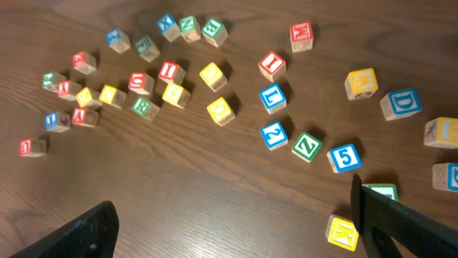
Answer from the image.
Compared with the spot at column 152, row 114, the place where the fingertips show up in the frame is lower.
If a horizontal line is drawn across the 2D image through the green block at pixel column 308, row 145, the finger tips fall below it.
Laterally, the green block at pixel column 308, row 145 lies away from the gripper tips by 106 millimeters right.
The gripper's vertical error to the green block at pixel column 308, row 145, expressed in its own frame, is 78 millimeters down.
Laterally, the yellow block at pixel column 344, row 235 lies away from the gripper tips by 140 millimeters right.
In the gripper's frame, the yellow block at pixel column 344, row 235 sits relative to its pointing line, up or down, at 160 millimeters down.
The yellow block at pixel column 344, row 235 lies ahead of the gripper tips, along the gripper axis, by 127 millimeters.
